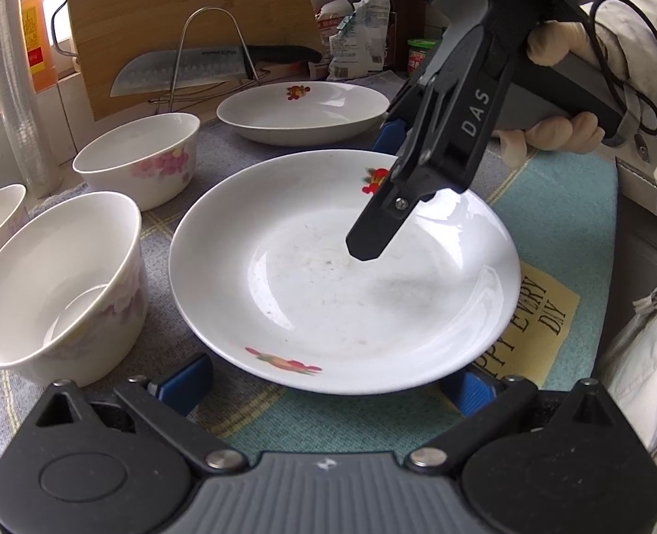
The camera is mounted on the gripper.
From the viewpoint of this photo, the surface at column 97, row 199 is 15.9 centimetres away.
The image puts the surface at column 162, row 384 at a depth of 9.9 centimetres.
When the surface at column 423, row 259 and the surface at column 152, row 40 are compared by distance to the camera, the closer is the surface at column 423, row 259.
